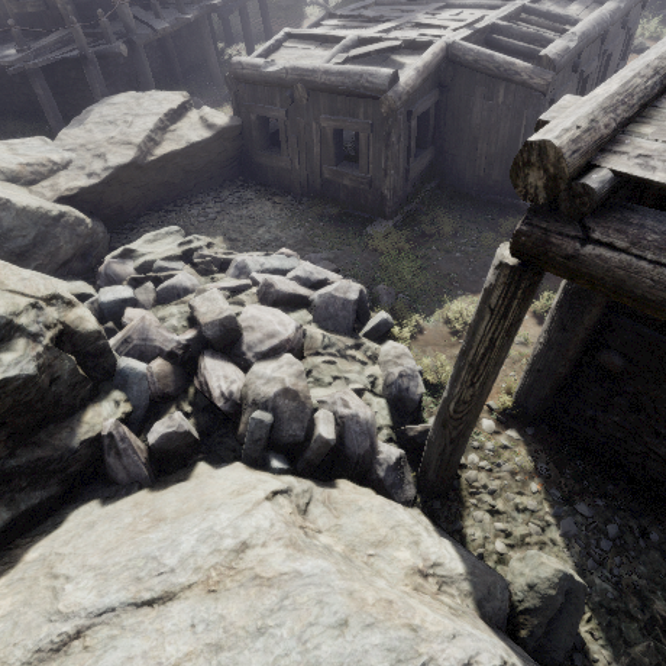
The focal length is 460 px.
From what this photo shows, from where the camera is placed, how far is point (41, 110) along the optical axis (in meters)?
16.8

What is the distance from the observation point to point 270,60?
1088 centimetres

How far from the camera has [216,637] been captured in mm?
3476

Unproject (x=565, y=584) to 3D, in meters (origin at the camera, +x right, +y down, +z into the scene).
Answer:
(2.34, 2.54, 4.73)

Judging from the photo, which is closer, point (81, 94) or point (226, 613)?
point (226, 613)

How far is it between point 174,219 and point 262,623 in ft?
32.6

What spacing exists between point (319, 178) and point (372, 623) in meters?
10.1

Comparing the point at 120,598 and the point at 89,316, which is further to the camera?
the point at 89,316

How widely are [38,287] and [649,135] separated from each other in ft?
20.1

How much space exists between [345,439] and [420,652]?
2.81m

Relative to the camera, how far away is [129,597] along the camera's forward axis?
3.77 m

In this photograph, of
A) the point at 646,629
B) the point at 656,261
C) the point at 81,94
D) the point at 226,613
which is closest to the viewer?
the point at 656,261

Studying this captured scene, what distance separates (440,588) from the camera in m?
4.30

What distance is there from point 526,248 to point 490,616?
10.7 ft

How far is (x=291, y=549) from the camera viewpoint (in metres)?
4.13

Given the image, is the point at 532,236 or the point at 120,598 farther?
the point at 120,598

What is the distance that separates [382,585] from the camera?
3.82 meters

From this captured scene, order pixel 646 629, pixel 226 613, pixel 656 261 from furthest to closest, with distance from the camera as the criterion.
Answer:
pixel 646 629 > pixel 226 613 > pixel 656 261

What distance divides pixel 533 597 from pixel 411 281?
230 inches

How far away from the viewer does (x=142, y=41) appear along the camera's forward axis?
47.8 feet

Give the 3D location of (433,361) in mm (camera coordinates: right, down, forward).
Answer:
(1637, 474, 7678)

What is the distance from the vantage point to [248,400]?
5841 millimetres

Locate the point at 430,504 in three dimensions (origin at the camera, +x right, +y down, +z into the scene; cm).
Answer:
(124, 221, 595)
